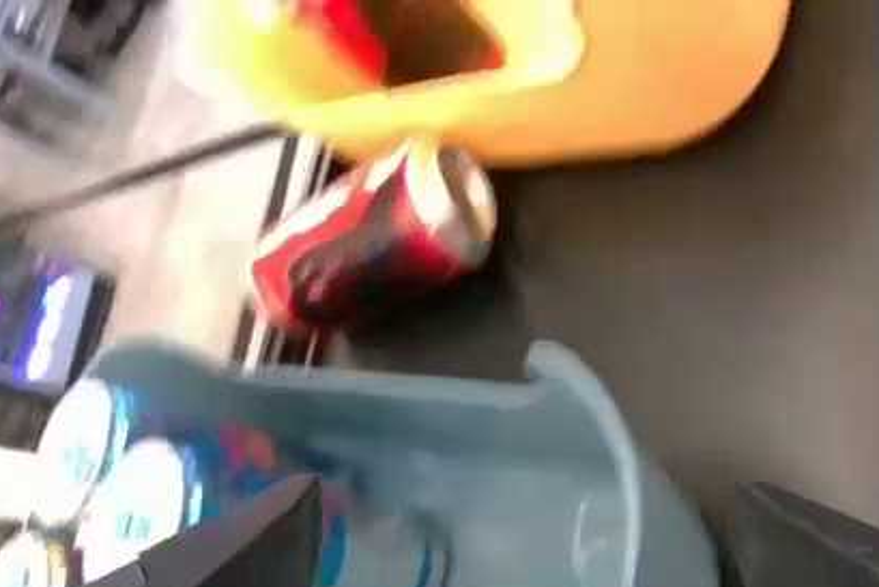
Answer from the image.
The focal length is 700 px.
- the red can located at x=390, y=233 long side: 12.8 centimetres
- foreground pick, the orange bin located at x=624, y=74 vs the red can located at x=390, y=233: the orange bin
